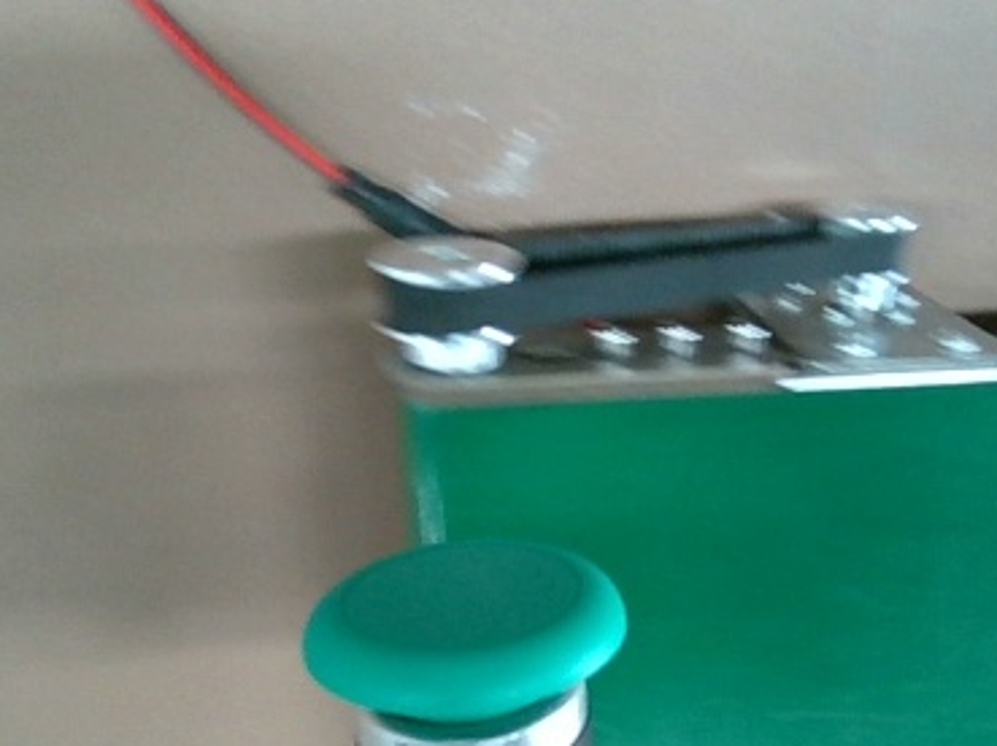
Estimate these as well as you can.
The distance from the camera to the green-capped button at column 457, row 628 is 12.0 centimeters.
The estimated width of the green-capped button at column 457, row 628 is 3.7 centimeters.
